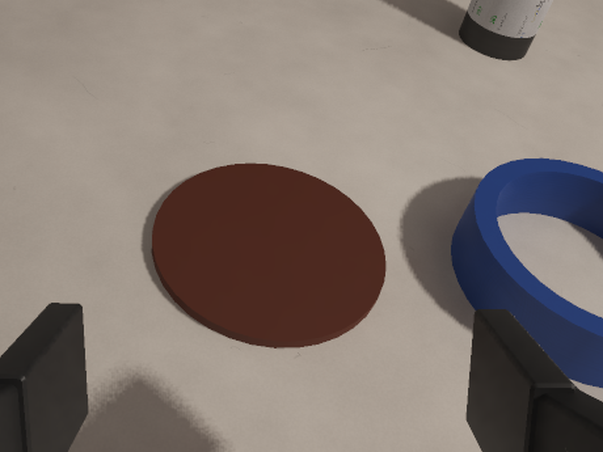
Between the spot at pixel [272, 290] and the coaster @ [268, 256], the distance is 15 mm.
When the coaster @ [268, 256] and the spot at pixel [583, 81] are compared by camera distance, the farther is the spot at pixel [583, 81].
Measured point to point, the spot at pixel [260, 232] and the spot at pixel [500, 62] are 216 mm apart.
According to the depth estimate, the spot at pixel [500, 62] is 378 mm from the camera.
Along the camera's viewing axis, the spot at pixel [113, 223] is 230 mm out.
